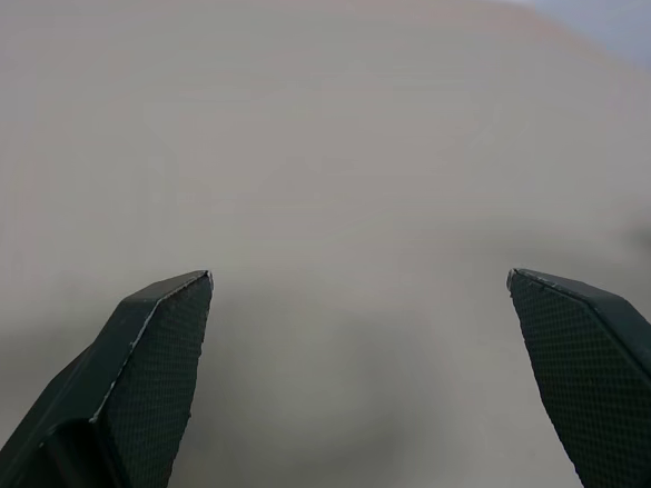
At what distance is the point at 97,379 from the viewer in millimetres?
60

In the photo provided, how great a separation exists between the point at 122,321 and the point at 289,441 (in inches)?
2.52

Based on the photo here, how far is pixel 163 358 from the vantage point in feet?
0.242

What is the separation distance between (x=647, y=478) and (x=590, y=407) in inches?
0.51

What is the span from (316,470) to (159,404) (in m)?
0.055

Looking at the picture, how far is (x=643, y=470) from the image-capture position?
0.061 metres

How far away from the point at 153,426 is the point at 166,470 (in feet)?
0.034

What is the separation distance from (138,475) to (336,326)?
3.51 inches

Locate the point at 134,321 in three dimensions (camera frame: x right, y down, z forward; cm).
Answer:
(-3.1, 1.3, 7.0)

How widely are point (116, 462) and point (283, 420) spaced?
64 mm

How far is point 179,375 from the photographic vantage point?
0.081m

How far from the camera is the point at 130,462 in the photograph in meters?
0.062

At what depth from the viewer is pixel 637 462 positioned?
62mm

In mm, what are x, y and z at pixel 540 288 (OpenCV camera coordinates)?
(44, 9, 89)

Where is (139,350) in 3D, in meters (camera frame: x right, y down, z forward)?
(-0.028, 0.016, 0.066)

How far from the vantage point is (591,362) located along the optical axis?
72mm

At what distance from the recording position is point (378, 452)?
11.5cm

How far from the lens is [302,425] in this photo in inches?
4.69
